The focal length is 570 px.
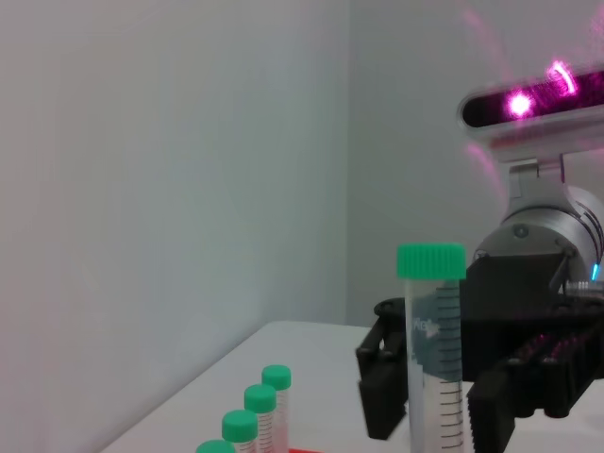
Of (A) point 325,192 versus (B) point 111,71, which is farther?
(A) point 325,192

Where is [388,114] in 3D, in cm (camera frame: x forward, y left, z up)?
(112.6, -18.1, 22.4)

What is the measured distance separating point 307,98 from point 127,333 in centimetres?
53.2

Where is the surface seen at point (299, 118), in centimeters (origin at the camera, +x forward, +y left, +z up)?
(91.1, -0.6, 17.5)

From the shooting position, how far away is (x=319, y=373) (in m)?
0.663

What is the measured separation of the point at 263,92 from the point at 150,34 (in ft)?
0.821

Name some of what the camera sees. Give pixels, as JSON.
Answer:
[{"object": "tube", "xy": [431, 350]}]

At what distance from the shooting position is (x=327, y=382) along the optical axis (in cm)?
63.8

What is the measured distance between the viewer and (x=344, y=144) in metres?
1.136

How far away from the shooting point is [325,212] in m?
1.044

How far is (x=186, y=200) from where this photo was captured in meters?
0.624

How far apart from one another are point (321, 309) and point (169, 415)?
1.657 ft

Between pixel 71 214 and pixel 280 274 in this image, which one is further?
pixel 280 274

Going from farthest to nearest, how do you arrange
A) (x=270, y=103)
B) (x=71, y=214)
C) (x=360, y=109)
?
(x=360, y=109) > (x=270, y=103) > (x=71, y=214)

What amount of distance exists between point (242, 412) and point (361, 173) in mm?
862

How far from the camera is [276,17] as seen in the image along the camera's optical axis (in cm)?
81.8

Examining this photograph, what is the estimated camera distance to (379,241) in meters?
1.167

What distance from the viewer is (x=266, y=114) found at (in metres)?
0.801
